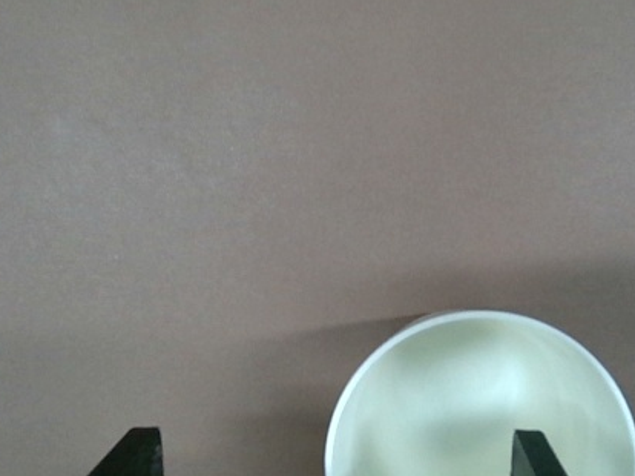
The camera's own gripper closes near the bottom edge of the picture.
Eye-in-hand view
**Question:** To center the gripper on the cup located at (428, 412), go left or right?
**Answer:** right

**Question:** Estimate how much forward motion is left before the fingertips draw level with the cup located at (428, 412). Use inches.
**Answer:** 2.5 inches

